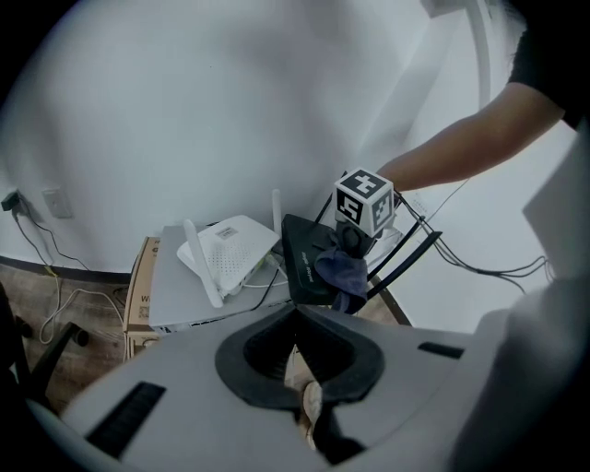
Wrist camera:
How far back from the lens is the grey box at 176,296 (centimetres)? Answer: 16.0 cm
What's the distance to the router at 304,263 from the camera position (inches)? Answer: 10.1 in
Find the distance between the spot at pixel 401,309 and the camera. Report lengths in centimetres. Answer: 81.7 cm
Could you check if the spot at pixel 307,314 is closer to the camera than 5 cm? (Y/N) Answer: N
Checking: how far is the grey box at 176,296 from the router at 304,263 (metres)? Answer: 0.220 m
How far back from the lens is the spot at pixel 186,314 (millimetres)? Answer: 150 mm
